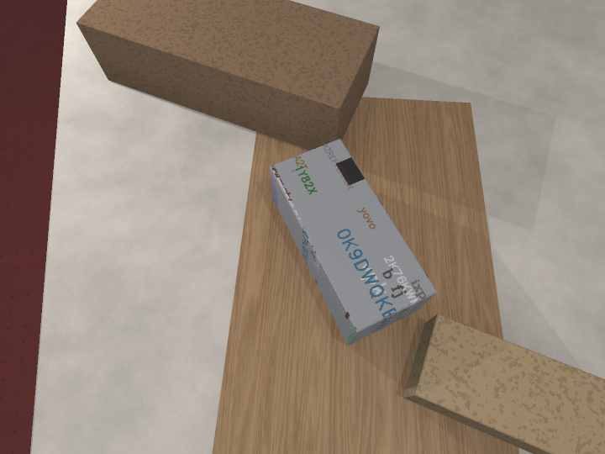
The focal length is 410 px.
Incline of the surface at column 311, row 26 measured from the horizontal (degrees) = 0
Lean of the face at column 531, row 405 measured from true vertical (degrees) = 90
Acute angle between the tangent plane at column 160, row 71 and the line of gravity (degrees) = 0
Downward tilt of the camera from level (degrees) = 65
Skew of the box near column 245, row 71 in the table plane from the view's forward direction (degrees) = 68
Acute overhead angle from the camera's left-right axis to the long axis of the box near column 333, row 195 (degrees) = 64
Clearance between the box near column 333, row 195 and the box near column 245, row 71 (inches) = 0.7
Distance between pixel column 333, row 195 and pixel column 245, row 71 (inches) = 4.9
